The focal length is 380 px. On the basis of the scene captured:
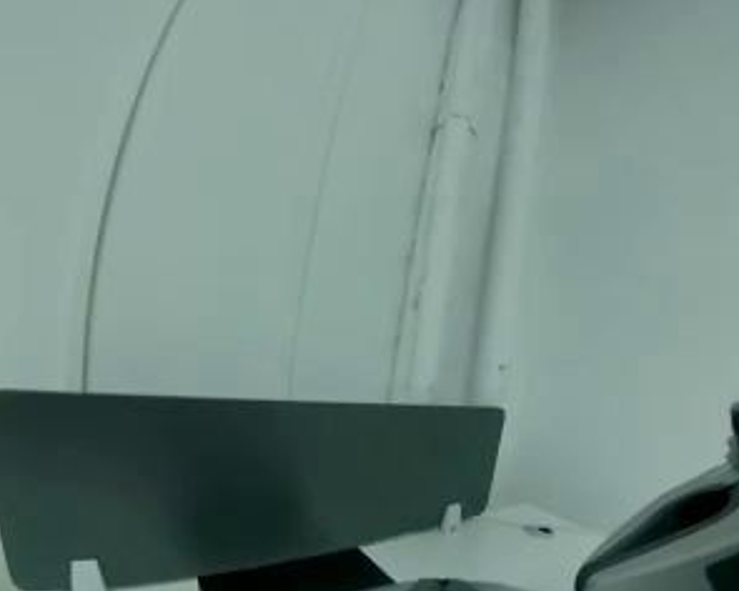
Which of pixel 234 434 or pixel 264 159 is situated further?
pixel 264 159

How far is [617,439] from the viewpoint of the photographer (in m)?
0.658

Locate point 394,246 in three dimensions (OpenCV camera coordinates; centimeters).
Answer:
(4.7, -9.4, 74.1)

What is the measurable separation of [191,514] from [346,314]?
40.4 cm

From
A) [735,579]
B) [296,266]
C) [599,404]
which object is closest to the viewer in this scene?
[735,579]

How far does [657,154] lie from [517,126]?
0.343 meters

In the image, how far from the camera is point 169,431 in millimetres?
398

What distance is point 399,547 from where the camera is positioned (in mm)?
549

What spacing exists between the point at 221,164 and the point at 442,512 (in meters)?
0.700

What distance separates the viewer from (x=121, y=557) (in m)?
0.351

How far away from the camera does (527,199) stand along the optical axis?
0.836m

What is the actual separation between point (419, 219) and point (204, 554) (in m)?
0.676

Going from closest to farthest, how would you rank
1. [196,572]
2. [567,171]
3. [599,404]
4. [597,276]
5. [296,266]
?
[196,572]
[296,266]
[599,404]
[597,276]
[567,171]

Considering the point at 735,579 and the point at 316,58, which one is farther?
the point at 316,58

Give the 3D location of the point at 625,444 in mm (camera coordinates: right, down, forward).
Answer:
(543, 299, 644)

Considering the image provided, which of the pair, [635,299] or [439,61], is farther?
[439,61]

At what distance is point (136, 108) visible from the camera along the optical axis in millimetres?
512

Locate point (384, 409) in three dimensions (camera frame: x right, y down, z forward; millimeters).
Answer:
(20, 171, 553)

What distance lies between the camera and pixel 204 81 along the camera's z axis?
0.564m

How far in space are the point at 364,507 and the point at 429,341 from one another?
30.1cm

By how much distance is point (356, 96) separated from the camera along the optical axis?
705 mm

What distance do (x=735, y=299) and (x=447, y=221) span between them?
0.605 m

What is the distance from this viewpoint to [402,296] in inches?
29.35
